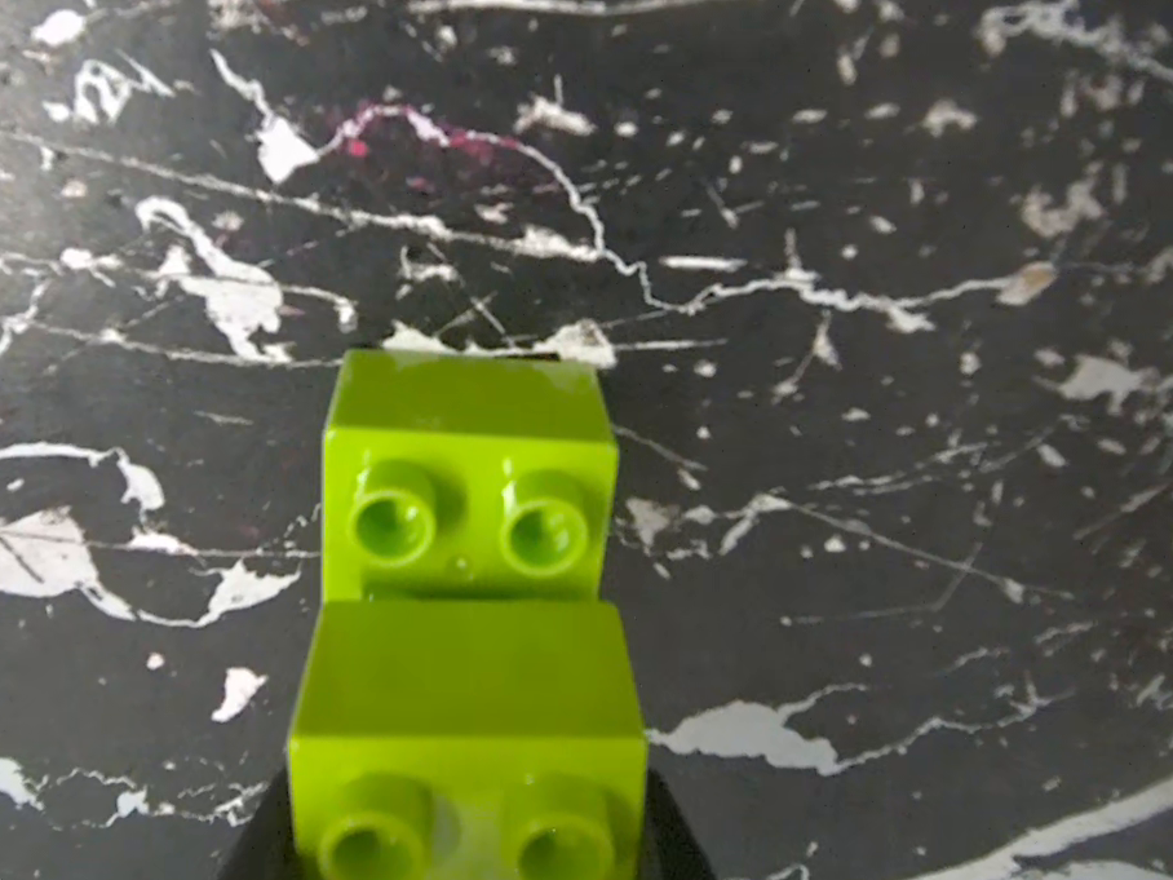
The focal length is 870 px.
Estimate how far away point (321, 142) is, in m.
0.10
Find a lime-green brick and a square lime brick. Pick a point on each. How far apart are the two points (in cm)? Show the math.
Lime-green brick: at (467, 447), depth ≈ 8.4 cm
Square lime brick: at (467, 726), depth ≈ 7.1 cm
Offset across the image ≈ 1.9 cm
Depth offset = 8.4 - 7.1 = 1.3 cm
Distance = √(offset across the image² + depth offset²) = √(1.9² + 1.3²) = 2.3 cm
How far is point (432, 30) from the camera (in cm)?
9.5
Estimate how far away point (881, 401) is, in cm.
11.4
